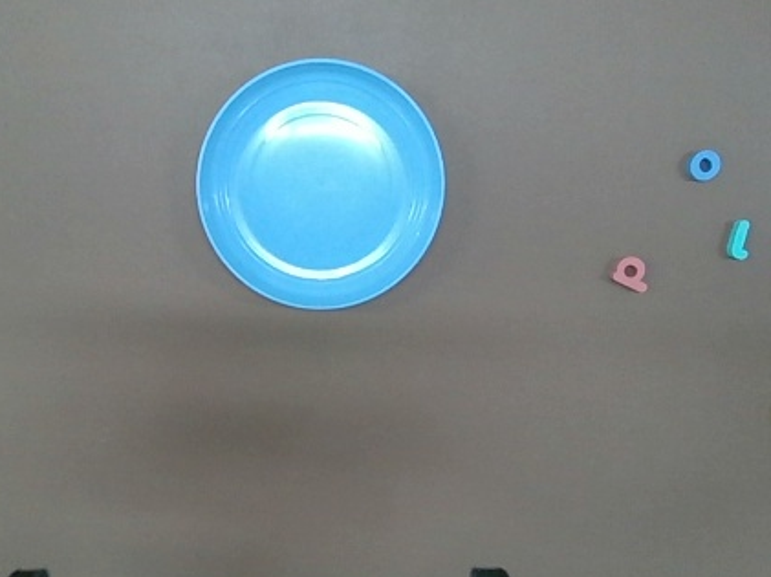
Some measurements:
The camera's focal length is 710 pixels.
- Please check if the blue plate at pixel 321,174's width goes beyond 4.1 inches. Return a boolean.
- True
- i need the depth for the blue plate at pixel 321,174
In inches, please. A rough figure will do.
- The depth is 23 inches.
